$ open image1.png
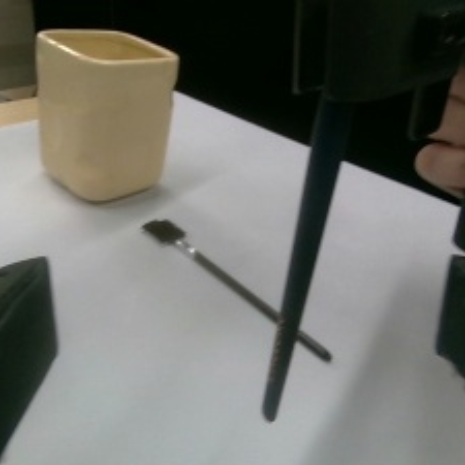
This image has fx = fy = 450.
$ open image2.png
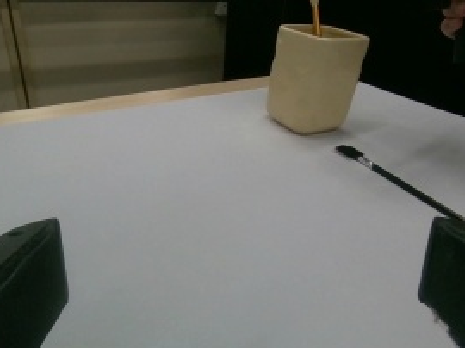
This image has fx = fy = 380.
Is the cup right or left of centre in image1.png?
left
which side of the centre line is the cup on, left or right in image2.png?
right
